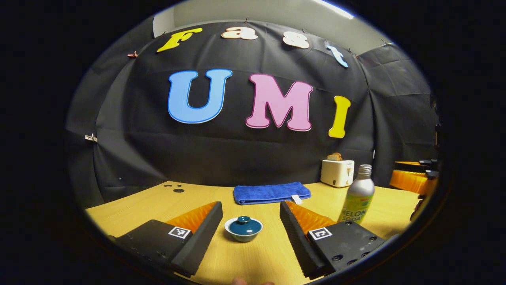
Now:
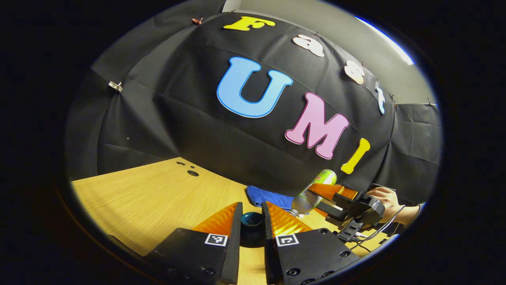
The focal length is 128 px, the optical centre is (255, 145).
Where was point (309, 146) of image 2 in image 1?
[278, 125]
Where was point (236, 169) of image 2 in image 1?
[218, 174]
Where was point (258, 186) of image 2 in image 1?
[246, 184]
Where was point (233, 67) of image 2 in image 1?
[173, 83]
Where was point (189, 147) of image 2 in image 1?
[171, 169]
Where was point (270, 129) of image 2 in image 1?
[230, 124]
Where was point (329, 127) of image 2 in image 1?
[290, 98]
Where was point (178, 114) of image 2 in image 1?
[149, 143]
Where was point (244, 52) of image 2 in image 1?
[179, 66]
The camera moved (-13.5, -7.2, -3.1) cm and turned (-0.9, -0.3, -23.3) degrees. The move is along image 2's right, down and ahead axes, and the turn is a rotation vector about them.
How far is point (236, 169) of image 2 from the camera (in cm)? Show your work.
In image 1: (218, 174)
Lens distortion: too large to triangulate
Depth by eye ~ 66.4 cm
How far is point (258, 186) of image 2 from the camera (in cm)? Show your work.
In image 1: (246, 184)
Lens distortion: too large to triangulate
Depth by eye ~ 68.7 cm
